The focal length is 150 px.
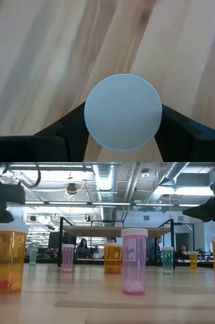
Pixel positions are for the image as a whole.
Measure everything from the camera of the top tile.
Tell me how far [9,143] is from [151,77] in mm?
168

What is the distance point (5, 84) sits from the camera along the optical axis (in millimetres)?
168

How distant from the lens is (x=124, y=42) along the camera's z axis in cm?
18.4

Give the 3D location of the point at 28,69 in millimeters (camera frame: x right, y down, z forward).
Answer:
(-94, -14, 172)

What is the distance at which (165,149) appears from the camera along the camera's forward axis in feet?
0.27

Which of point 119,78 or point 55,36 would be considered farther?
point 55,36

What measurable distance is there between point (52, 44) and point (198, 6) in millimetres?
199

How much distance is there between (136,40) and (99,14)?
5.8 centimetres

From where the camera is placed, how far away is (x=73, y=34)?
7.10 inches

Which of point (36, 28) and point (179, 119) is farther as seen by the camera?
point (36, 28)

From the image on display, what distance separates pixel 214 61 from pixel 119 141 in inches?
7.19

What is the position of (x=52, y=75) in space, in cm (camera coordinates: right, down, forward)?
(-6.6, -0.6, 17.3)

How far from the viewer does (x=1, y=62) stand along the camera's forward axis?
17.0 centimetres

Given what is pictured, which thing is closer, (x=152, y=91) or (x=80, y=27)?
(x=152, y=91)

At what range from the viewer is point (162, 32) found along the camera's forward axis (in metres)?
0.19

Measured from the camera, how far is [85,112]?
83mm

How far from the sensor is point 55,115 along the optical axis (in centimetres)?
16.9
